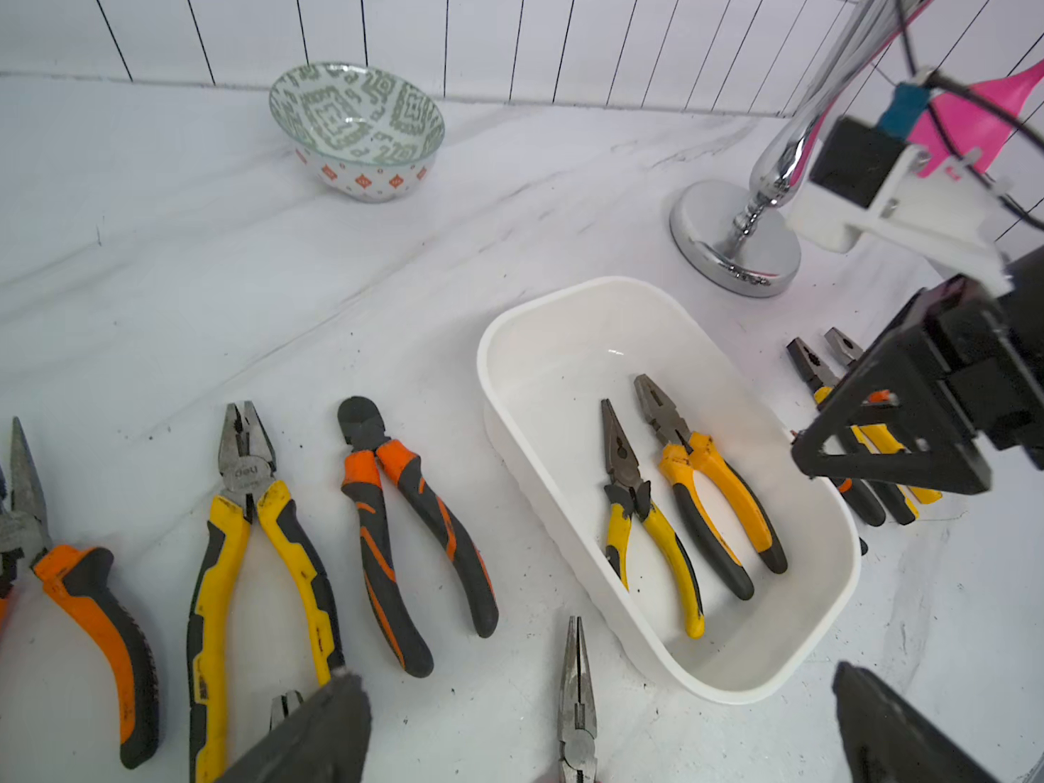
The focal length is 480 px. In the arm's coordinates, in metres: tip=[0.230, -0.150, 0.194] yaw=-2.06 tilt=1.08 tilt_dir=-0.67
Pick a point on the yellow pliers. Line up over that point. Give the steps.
Yellow pliers: at (690, 454)
Where the gripper would land: (475, 729)
Offset right in the image ≈ 0.132 m
Offset up in the image ≈ 0.162 m
Image right, in the arm's axes = (cos(yaw), sin(yaw)) = (cos(-2.06), sin(-2.06)) = (-0.470, -0.883)
Image up, in the arm's axes = (-sin(yaw), cos(yaw)) = (0.883, -0.470)
Move = offset right × image right + offset up × image up = 0.132 × (-0.470, -0.883) + 0.162 × (0.883, -0.470) = (0.081, -0.193) m
Target = tip + move = (0.230, -0.150) + (0.081, -0.193) = (0.311, -0.343) m
Length of the move = √(0.081² + (-0.193)²) = 0.209 m
Lined up to begin with (within 0.02 m)? 0.209 ≥ 0.02, so no
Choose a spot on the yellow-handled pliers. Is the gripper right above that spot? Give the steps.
Yellow-handled pliers: at (629, 490)
Where the gripper would land: (475, 729)
Offset right in the image ≈ 0.084 m
Offset up in the image ≈ 0.130 m
Image right, in the arm's axes = (cos(yaw), sin(yaw)) = (cos(-2.06), sin(-2.06)) = (-0.470, -0.883)
Image up, in the arm's axes = (-sin(yaw), cos(yaw)) = (0.883, -0.470)
Move = offset right × image right + offset up × image up = 0.084 × (-0.470, -0.883) + 0.130 × (0.883, -0.470) = (0.075, -0.135) m
Target = tip + move = (0.230, -0.150) + (0.075, -0.135) = (0.305, -0.285) m
Length of the move = √(0.075² + (-0.135)²) = 0.154 m
Lined up (within 0.02 m)? 0.154 ≥ 0.02, so no
